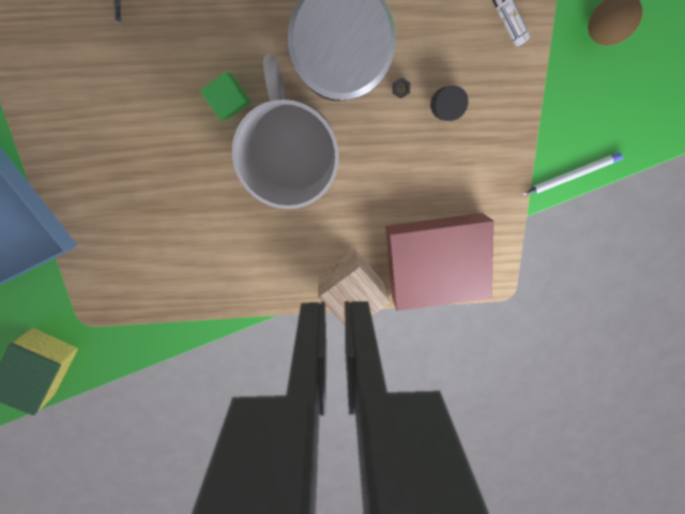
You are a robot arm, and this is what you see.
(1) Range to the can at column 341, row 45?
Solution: 25.6 cm
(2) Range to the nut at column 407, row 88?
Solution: 36.3 cm
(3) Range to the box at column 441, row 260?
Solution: 40.4 cm
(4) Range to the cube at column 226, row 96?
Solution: 33.8 cm
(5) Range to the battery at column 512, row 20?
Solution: 34.0 cm
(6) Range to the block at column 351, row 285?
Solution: 38.6 cm
